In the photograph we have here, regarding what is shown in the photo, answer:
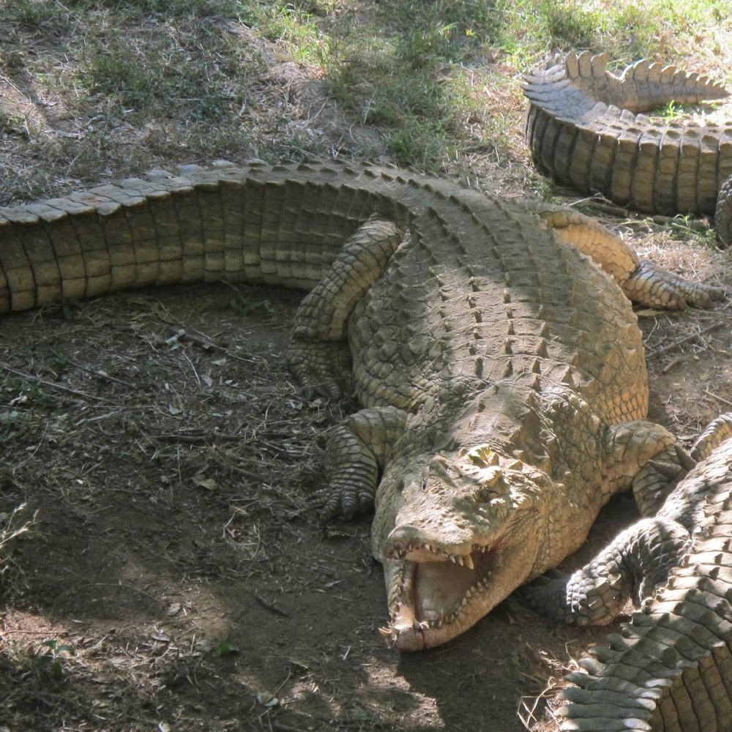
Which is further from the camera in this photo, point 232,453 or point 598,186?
point 598,186

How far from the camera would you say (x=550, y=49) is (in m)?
8.01

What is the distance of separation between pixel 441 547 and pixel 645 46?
19.7 ft

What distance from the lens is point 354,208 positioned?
5.37 meters

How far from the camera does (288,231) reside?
5413mm

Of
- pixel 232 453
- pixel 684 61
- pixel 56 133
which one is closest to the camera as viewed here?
pixel 232 453

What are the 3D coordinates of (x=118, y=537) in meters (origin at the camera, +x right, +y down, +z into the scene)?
(-0.90, 0.63, 3.82)

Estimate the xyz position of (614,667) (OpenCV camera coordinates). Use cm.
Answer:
(70, 85, 296)

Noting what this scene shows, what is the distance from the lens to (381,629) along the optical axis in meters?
3.39

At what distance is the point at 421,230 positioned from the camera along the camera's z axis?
5.09 m

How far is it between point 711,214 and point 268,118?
9.31 ft

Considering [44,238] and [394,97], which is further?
[394,97]

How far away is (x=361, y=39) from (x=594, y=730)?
5.92 m

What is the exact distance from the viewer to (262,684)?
3290 millimetres

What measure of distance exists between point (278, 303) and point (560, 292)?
153 centimetres

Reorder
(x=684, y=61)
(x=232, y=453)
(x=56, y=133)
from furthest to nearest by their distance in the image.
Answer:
1. (x=684, y=61)
2. (x=56, y=133)
3. (x=232, y=453)

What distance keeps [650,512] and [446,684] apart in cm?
123

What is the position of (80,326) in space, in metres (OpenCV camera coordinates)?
(-1.37, -0.19, 5.01)

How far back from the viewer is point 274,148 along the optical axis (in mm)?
6513

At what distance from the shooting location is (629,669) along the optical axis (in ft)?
9.63

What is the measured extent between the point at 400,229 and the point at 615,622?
227 centimetres

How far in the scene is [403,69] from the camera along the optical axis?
24.2 feet

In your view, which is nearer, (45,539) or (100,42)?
(45,539)
